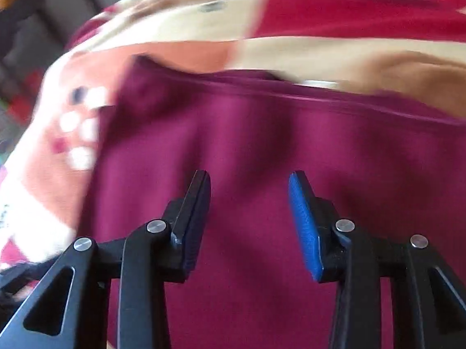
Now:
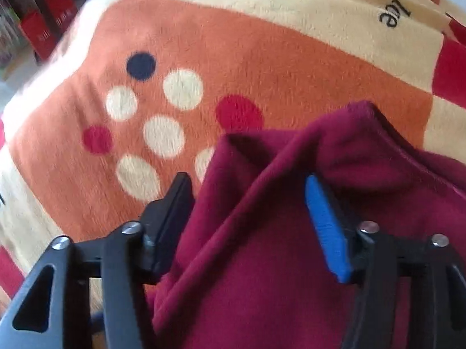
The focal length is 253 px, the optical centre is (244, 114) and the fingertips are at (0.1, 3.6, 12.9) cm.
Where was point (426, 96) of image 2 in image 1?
[231, 43]
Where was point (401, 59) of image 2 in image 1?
[220, 27]
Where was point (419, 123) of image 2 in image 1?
[224, 61]
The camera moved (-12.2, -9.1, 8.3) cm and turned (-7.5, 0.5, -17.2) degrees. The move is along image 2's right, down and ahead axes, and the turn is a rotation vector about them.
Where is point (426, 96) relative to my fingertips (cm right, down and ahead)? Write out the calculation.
Match in image 1: (231, 43)
Lens distortion: too large to triangulate
Estimated depth ~ 15.5 cm
Right of the camera ~ 13.7 cm
Down from the camera ~ -1.3 cm
From the fingertips = (right, down, depth) - fingertips = (13.7, -1.3, 15.5) - (0.1, 3.6, 12.9) = (13.6, -4.9, 2.6) cm
Between the fingers? no
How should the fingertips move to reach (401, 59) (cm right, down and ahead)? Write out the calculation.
Match in image 1: (220, 27)
Lens distortion: too large to triangulate
Estimated depth ~ 17.3 cm
Right of the camera ~ 12.7 cm
Down from the camera ~ -4.4 cm
From the fingertips = (right, down, depth) - fingertips = (12.7, -4.4, 17.3) - (0.1, 3.6, 12.9) = (12.6, -8.0, 4.4) cm
Between the fingers? no
